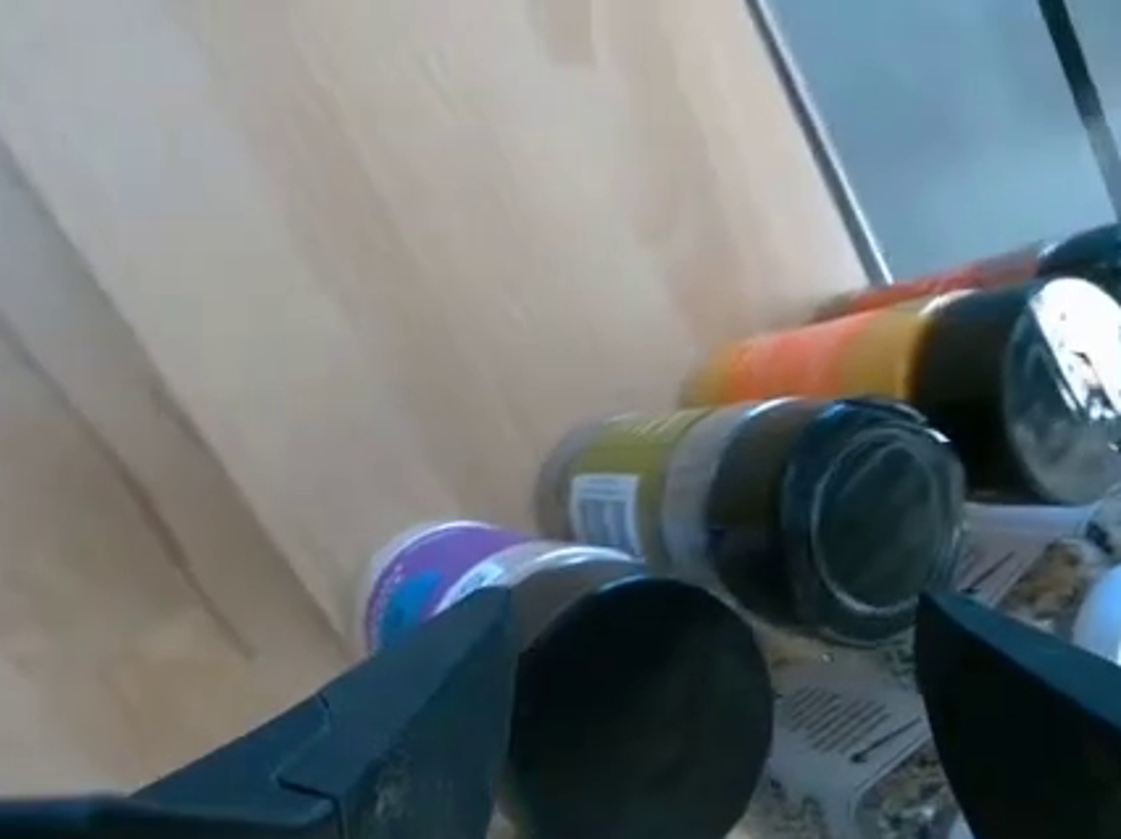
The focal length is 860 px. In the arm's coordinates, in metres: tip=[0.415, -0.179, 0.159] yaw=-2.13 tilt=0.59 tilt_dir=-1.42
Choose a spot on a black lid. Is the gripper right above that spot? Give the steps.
Black lid: pixel (872, 477)
Spot straight below the gripper: (667, 608)
Error right in the image ≈ 0.043 m
Error up in the image ≈ 0.018 m
Image right, in the arm's axes = (cos(yaw), sin(yaw)) = (cos(-2.13), sin(-2.13)) = (-0.531, -0.848)
Image up, in the arm's axes = (-sin(yaw), cos(yaw)) = (0.848, -0.531)
Move = error right × image right + error up × image up = 0.043 × (-0.531, -0.848) + 0.018 × (0.848, -0.531) = (-0.008, -0.046) m
Target = tip + move = (0.415, -0.179) + (-0.008, -0.046) = (0.407, -0.225) m
Distance to move = √((-0.008)² + (-0.046)²) = 0.047 m
Lined up (within 0.02 m)? 0.047 ≥ 0.02, so no
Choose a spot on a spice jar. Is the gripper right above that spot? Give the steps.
Spice jar: pixel (638, 748)
Spot straight below the gripper: (667, 608)
Error right in the image ≈ -0.005 m
Error up in the image ≈ -0.020 m
Image right, in the arm's axes = (cos(yaw), sin(yaw)) = (cos(-2.13), sin(-2.13)) = (-0.531, -0.848)
Image up, in the arm's axes = (-sin(yaw), cos(yaw)) = (0.848, -0.531)
Move = error right × image right + error up × image up = -0.005 × (-0.531, -0.848) + (-0.020) × (0.848, -0.531) = (-0.014, 0.015) m
Target = tip + move = (0.415, -0.179) + (-0.014, 0.015) = (0.401, -0.164) m
Distance to move = √((-0.014)² + 0.015²) = 0.021 m
Lined up (within 0.02 m)? 0.021 ≥ 0.02, so no
